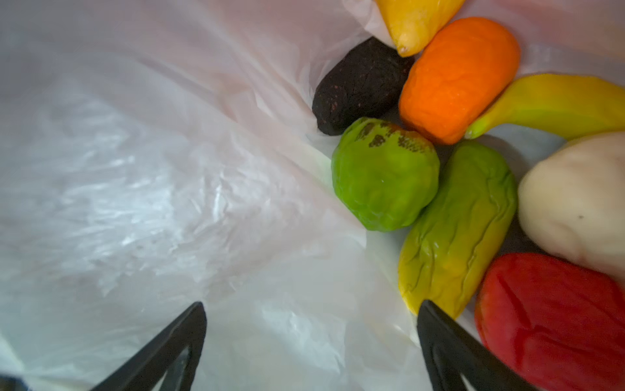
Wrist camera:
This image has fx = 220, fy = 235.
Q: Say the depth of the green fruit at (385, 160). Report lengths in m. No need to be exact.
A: From where the picture was taken, the green fruit at (385, 160) is about 0.15 m away.
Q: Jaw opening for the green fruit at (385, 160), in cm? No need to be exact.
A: To fit around the green fruit at (385, 160), the fingers should spread 7 cm.
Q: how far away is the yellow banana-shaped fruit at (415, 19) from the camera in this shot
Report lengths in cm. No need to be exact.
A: From where the picture was taken, the yellow banana-shaped fruit at (415, 19) is about 14 cm away.
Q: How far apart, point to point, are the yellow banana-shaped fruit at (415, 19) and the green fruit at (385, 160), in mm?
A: The actual distance between the yellow banana-shaped fruit at (415, 19) and the green fruit at (385, 160) is close to 88 mm.
